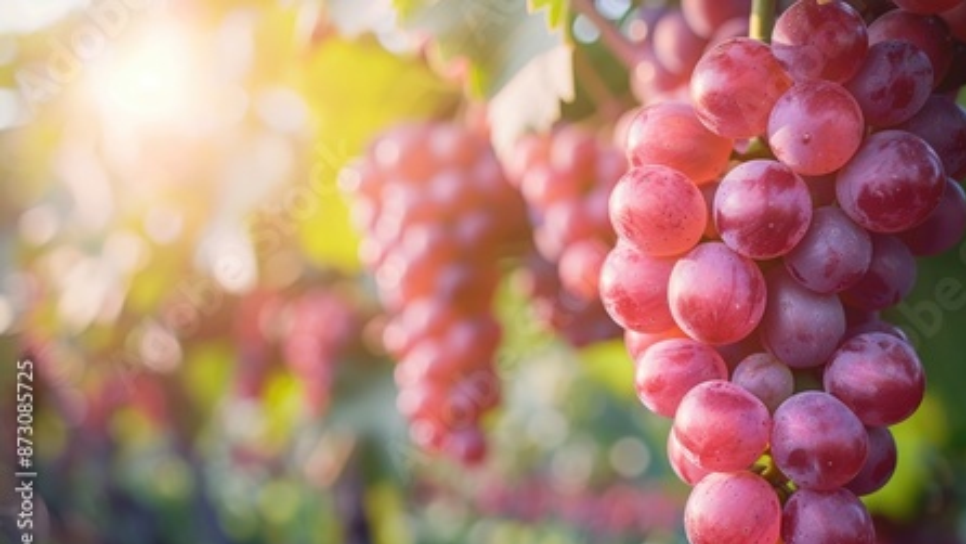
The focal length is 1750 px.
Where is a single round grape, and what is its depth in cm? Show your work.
Location: (891, 183)
Edges: (845, 211), (934, 152)
Size in the image = √((934 − 845)² + (211 − 152)²) = 107 px
Actual size ≈ 2.2 cm
Distance = focal length × actual size / size in the image = 1750 × 2.2 / 107 = 36.0 cm
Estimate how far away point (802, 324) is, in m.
0.362
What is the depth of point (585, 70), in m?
0.526
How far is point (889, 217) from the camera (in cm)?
36.1
